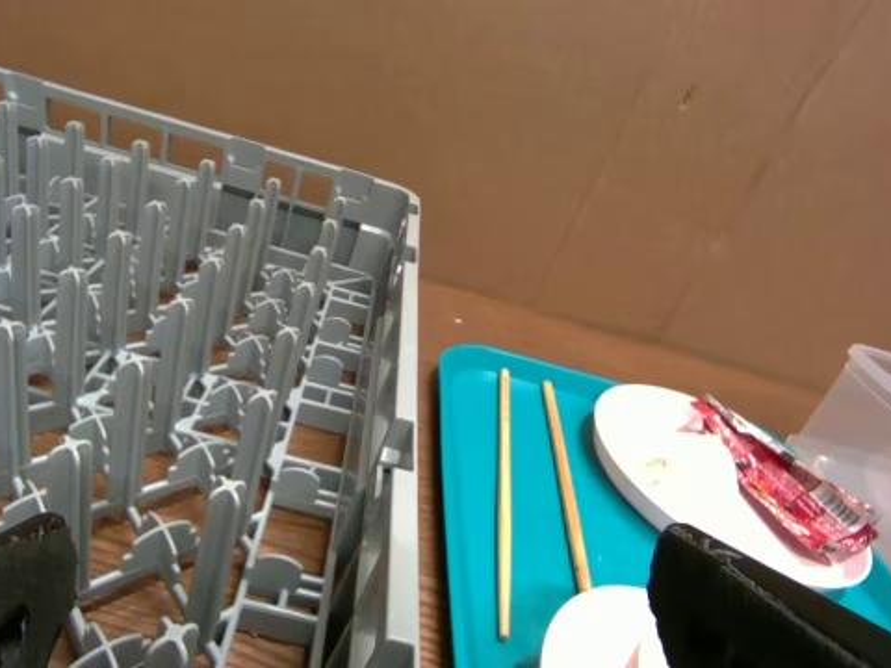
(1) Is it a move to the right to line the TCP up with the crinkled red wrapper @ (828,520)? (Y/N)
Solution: Y.
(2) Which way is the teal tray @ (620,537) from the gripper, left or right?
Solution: Easy: right.
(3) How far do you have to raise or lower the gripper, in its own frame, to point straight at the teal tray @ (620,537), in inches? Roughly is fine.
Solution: The up/down offset of the teal tray @ (620,537) from the tool axis, in the gripper's own frame, is 8 in down.
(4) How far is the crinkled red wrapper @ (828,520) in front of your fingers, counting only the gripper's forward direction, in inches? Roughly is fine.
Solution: About 9 in along the axis.
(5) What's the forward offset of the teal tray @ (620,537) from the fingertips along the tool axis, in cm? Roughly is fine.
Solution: About 20 cm.
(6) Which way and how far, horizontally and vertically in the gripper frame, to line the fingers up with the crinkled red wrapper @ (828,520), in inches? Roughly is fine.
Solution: Move 12 in to the right and 8 in down.
